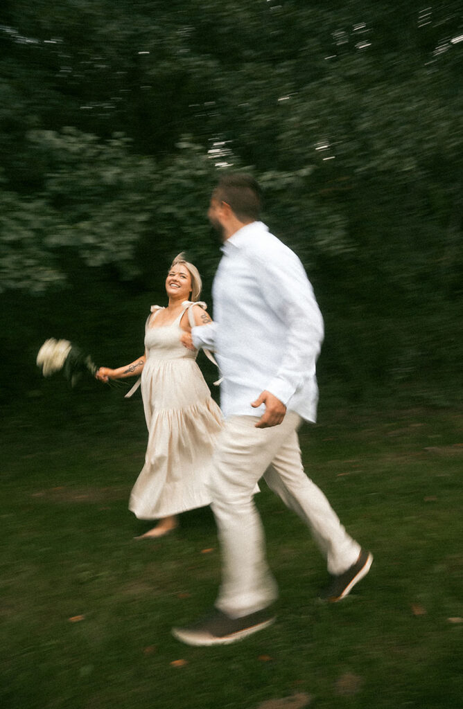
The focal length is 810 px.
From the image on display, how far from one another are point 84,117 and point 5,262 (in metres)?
2.55

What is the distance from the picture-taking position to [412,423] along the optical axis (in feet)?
32.4

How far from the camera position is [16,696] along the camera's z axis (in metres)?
3.54

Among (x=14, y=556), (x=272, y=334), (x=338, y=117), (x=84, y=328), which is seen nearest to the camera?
(x=272, y=334)

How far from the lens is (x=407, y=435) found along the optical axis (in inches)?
364

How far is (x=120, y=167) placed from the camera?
787cm

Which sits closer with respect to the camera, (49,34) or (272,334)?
(272,334)

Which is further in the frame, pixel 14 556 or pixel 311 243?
pixel 311 243

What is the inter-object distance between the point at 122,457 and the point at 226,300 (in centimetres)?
560

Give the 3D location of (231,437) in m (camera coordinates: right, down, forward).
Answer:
(0.00, 0.38, 3.70)

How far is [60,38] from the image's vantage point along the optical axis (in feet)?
27.8

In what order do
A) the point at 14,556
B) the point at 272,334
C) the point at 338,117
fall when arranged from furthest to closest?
1. the point at 338,117
2. the point at 14,556
3. the point at 272,334

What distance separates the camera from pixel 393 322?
11094 mm

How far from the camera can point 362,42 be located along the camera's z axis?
9055mm

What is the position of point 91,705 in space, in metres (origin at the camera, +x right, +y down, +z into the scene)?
(-0.59, 1.49, 3.43)

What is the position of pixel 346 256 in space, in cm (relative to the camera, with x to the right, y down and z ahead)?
(139, -119, 977)

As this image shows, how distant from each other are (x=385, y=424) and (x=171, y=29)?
5.20 m

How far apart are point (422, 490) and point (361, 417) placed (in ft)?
12.2

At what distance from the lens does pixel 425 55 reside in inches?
359

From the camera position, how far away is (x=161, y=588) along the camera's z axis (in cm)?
477

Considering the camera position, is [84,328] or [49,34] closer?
[49,34]

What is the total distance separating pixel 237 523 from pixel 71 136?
555 centimetres

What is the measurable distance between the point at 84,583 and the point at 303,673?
1868 mm
